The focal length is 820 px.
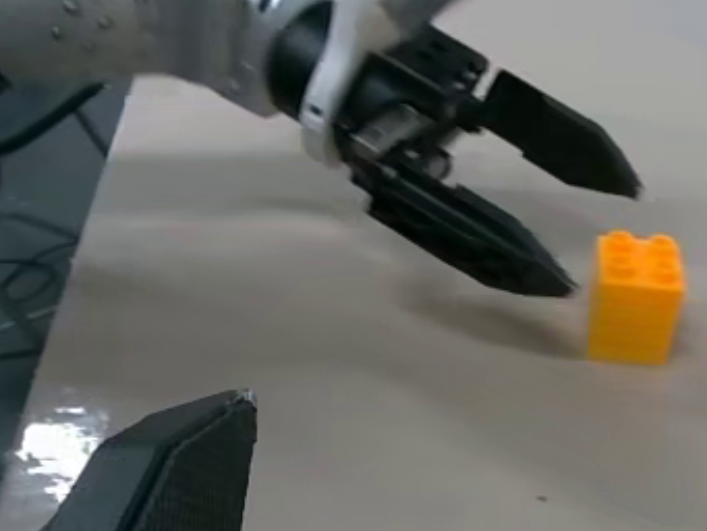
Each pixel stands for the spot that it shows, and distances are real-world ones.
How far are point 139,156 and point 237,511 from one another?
1.203 feet

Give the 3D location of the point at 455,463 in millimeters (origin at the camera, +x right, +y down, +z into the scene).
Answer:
(33, 64, 260)

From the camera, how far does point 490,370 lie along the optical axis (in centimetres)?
29.8

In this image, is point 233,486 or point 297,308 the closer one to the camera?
point 233,486

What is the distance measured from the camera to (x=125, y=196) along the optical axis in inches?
15.91

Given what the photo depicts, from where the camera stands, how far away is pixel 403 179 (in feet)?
0.947

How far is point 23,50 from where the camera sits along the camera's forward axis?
312mm

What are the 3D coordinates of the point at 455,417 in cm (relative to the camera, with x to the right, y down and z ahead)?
(3.5, 5.2, 27.8)

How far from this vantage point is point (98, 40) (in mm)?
310

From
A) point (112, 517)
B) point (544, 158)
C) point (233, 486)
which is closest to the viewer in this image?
point (112, 517)

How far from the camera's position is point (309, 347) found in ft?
1.019

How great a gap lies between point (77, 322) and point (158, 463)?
0.871 feet

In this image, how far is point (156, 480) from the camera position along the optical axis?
0.073m

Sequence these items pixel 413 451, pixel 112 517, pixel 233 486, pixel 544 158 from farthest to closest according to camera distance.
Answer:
pixel 544 158 → pixel 413 451 → pixel 233 486 → pixel 112 517

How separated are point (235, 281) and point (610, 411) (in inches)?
6.28

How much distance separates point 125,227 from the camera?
1.247ft

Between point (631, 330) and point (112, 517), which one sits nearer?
point (112, 517)

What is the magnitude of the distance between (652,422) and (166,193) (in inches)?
9.72

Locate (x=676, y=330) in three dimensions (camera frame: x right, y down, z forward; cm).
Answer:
(12.9, 2.6, 31.6)

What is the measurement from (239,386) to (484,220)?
104mm

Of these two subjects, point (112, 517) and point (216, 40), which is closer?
point (112, 517)

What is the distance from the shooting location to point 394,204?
29.1 cm

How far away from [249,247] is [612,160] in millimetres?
158
